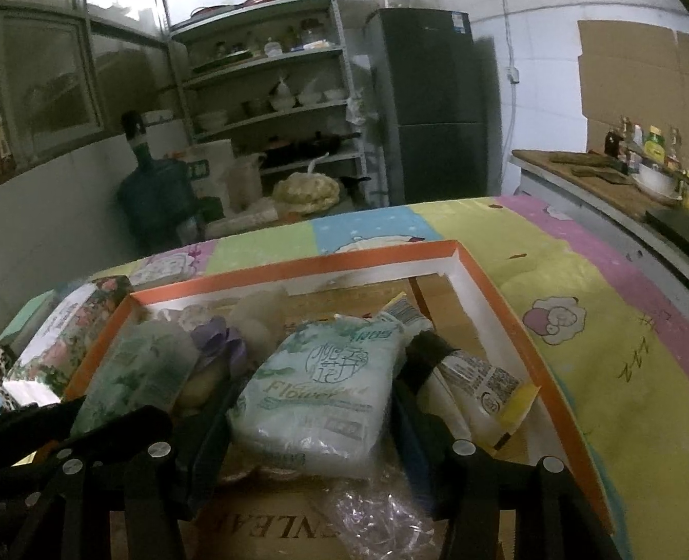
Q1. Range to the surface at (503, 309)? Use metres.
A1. 0.175

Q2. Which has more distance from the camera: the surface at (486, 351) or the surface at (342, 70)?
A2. surface at (342, 70)

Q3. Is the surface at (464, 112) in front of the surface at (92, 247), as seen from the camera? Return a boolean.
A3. False

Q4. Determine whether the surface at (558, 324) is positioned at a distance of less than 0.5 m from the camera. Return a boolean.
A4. True

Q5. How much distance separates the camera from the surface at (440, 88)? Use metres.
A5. 1.528

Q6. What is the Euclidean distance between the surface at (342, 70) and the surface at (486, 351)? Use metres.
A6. 2.123

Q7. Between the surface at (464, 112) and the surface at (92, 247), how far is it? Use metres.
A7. 1.961

